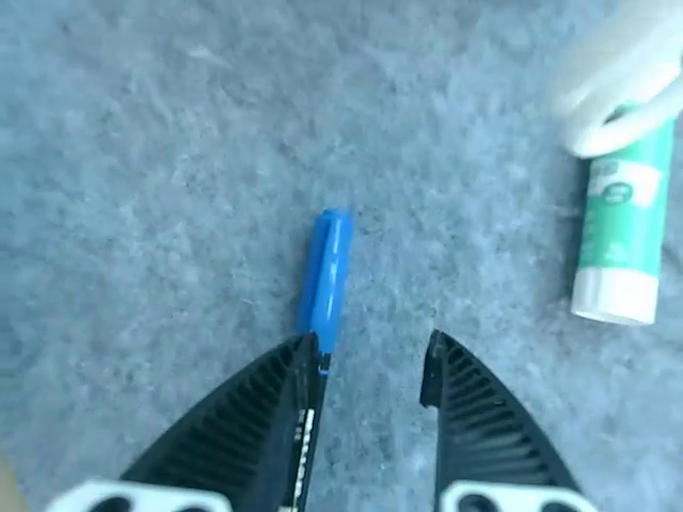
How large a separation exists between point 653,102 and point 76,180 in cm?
17.2

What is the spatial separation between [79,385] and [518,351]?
12.8 centimetres

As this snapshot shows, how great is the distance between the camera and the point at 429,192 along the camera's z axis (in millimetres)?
150

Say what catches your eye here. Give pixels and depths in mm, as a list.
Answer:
- blue pen [326, 267]: 135 mm
- glue stick [617, 223]: 132 mm

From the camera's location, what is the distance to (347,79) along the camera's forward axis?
15.7 cm

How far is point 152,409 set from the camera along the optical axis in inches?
5.50

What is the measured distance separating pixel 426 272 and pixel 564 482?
0.075m

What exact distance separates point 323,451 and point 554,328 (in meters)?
0.076

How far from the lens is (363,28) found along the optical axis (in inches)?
6.28

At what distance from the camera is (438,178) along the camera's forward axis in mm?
151

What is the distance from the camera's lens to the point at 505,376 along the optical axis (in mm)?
140

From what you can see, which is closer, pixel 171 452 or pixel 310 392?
pixel 171 452

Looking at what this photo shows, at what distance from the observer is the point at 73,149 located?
154 mm

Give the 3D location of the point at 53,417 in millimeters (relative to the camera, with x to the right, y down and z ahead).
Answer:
(-87, 47, 139)

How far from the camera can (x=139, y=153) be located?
153 millimetres

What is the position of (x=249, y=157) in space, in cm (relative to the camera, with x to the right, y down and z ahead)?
(-3.3, -3.1, 15.3)

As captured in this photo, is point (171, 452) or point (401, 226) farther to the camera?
point (401, 226)

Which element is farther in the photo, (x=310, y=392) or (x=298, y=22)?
(x=298, y=22)
